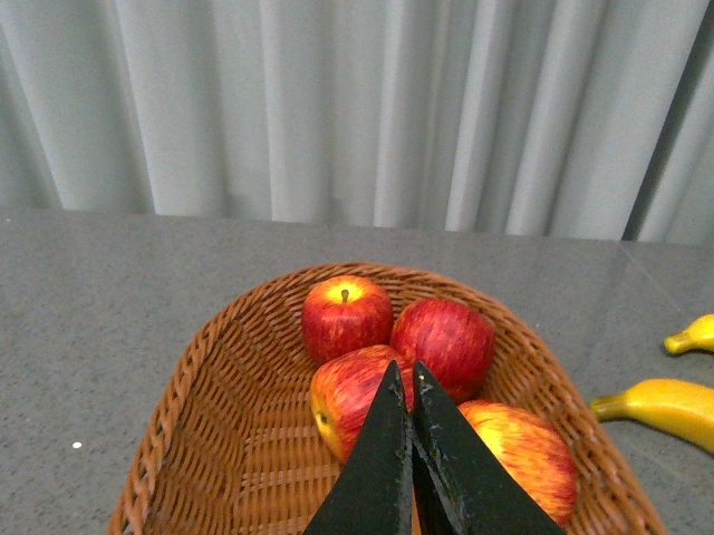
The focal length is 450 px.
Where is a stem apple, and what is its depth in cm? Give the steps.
Location: (347, 317)
Edge pixels: (303, 328), (390, 301)
Span in the image = sqrt((390 - 303)**2 + (328 - 301)**2) = 91 px
Actual span ~ 6.4 cm
Distance from the camera = focal length * actual span / span in the image = 450 * 6.4 / 91 = 31.6 cm
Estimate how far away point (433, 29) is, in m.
0.503
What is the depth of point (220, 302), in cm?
43.8
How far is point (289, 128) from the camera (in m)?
0.540
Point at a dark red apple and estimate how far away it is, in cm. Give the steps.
Location: (444, 342)
Edge pixels: (408, 305), (487, 373)
Span in the image = sqrt((487 - 408)**2 + (373 - 305)**2) = 104 px
Actual span ~ 6.6 cm
Distance from the camera = focal length * actual span / span in the image = 450 * 6.6 / 104 = 28.6 cm
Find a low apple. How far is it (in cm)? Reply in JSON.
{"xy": [347, 401], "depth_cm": 24.2}
